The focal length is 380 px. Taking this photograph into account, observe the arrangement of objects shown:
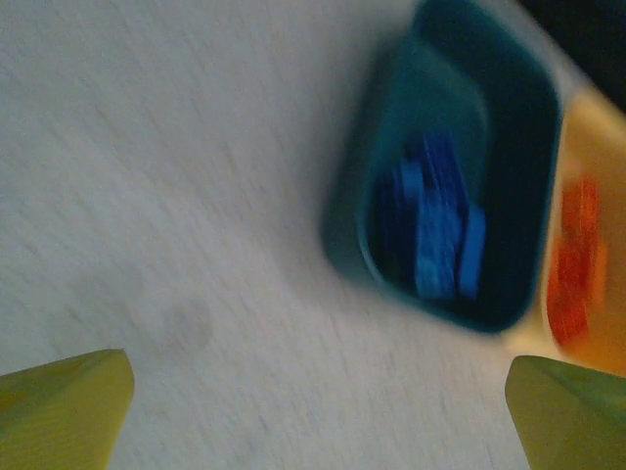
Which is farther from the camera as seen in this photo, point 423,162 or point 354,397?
point 423,162

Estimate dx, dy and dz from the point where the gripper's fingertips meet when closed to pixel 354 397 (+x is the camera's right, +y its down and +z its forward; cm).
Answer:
(2.8, 8.2, 17.8)

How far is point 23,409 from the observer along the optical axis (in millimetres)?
63

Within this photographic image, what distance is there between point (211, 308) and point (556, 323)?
0.318 meters

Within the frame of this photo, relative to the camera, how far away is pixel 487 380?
1.094ft

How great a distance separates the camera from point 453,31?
1.002 feet

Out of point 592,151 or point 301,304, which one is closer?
point 301,304

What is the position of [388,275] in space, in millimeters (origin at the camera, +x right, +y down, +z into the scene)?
(53, 29, 267)

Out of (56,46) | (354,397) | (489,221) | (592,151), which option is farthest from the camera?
(592,151)

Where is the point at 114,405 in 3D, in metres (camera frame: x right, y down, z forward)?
(-0.046, 0.039, 0.087)

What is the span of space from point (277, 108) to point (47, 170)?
0.145 meters

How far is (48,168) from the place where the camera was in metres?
0.202

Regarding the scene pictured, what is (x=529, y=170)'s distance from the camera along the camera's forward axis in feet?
1.048

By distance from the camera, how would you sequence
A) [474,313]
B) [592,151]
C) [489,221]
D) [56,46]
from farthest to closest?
[592,151] → [489,221] → [474,313] → [56,46]

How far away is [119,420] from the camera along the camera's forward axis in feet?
0.294

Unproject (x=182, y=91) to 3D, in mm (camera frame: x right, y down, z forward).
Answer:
(-82, -90, 239)

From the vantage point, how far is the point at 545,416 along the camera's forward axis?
0.259ft

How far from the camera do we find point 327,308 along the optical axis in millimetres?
269

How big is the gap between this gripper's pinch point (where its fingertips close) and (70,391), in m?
0.052

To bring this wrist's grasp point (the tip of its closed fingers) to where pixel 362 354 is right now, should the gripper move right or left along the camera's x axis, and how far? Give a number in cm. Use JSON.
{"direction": "right", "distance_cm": 3.5}

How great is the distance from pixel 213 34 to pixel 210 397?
0.760 ft

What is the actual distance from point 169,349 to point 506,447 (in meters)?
0.307

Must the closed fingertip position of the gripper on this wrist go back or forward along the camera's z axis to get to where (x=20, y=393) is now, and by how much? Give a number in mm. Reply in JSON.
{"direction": "back", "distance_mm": 23}

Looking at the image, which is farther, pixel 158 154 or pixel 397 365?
pixel 397 365

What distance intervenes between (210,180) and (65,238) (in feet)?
0.283

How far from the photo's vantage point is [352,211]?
0.218m

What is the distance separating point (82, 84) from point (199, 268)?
123 millimetres
